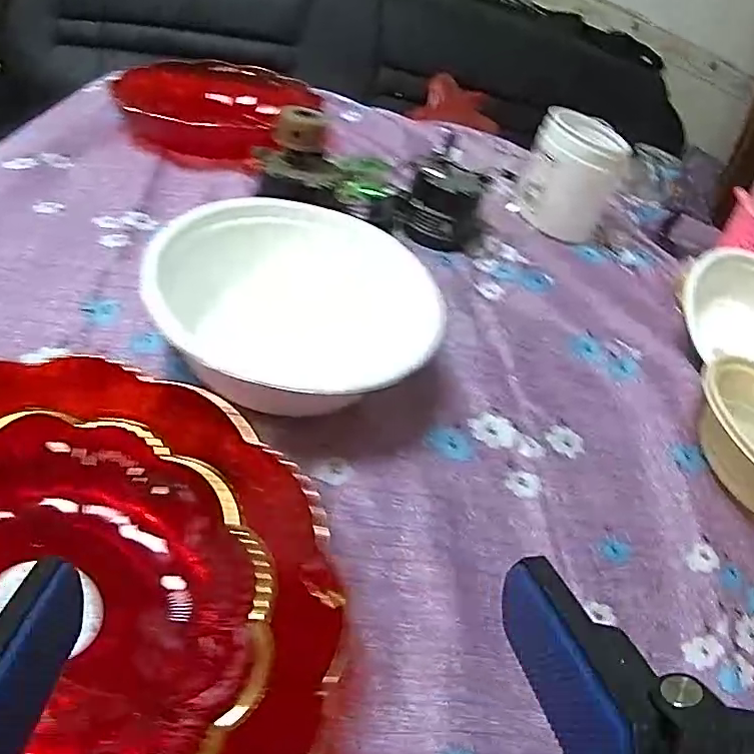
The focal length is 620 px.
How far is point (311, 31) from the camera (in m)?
1.259
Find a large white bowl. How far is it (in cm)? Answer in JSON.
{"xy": [293, 303], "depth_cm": 35.5}
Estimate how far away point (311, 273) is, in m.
0.354
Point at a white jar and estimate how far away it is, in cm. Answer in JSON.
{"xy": [574, 173], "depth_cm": 47.5}
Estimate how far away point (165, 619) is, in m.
0.209
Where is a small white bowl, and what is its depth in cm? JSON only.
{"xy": [749, 318], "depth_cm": 42.7}
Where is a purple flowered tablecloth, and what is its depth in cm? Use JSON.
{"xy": [449, 524], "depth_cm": 27.6}
